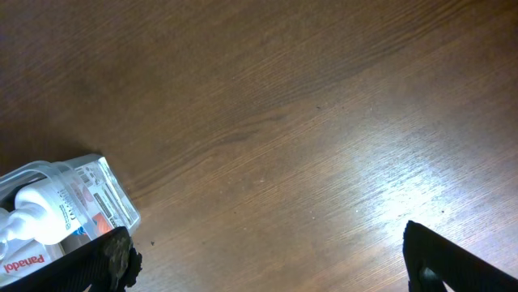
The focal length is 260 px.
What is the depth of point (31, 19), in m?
0.308
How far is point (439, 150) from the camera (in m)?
0.338
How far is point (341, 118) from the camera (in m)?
0.330
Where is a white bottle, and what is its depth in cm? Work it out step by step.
Pixel: (42, 220)
Edges: (40, 180), (40, 242)
Apparent span = 242 - 180 = 62 px
Real span ≈ 6.2 cm
Depth = focal length * real span / apparent span = 260 * 6.2 / 62 = 26.0 cm
